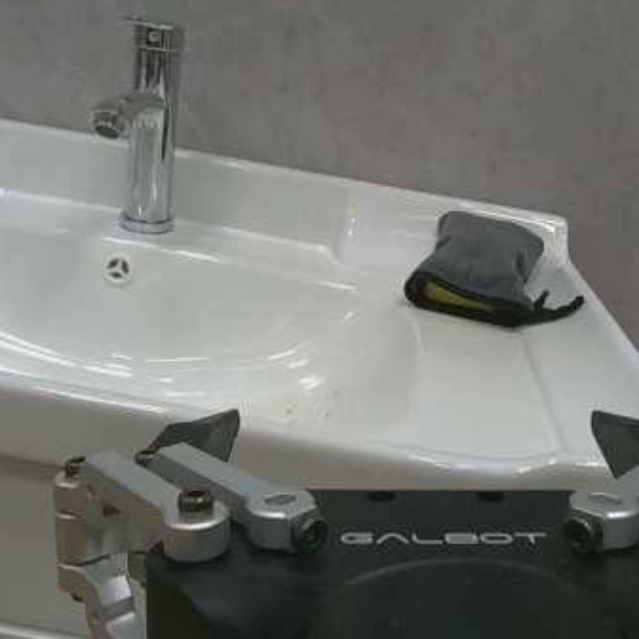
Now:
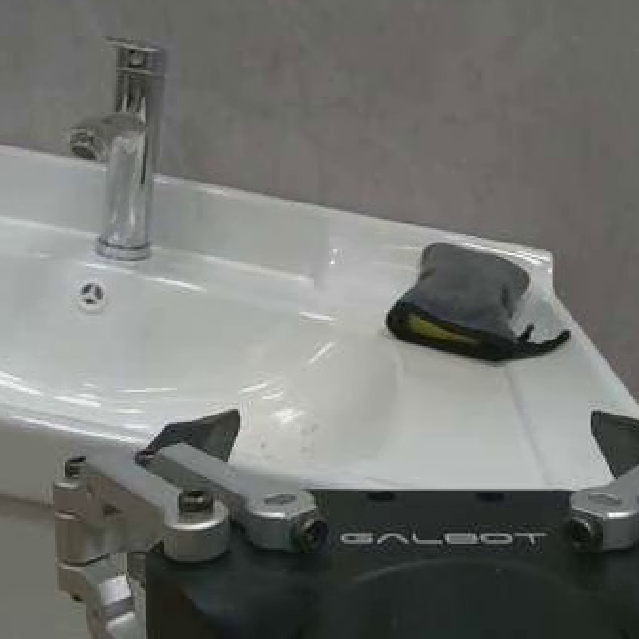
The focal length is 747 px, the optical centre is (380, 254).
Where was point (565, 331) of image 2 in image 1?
[580, 297]
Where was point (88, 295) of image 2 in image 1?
[115, 269]
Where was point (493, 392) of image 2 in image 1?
[510, 359]
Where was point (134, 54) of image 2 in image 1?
[151, 32]
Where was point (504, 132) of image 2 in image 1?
[518, 100]
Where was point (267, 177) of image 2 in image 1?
[284, 150]
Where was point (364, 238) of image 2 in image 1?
[381, 208]
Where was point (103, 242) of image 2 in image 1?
[127, 217]
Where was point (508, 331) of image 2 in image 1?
[524, 298]
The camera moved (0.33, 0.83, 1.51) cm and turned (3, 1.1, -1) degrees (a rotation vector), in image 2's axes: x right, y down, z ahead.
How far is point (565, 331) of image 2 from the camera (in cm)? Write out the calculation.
Same point in image 1: (580, 297)
Lens distortion: small
Without the rotation = (580, 297) rotated by (-3, -1.1, 1) degrees = (564, 339)
Parallax in y = 339 - 331 = 8 px, too small to triangulate
Depth by eye ≈ 56.0 cm
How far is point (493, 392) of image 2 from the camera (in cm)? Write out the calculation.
Same point in image 1: (510, 359)
Lens distortion: small
Without the rotation = (510, 359) rotated by (-3, -1.1, 1) degrees = (494, 401)
Parallax in y = 401 - 392 = 9 px, too small to triangulate
Depth by eye ≈ 51.5 cm
